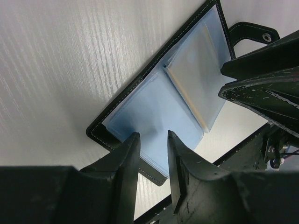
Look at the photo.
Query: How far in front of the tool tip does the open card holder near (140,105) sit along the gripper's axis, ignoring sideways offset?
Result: 1.4 cm
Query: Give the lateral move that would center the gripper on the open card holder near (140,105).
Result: left by 1.0 cm
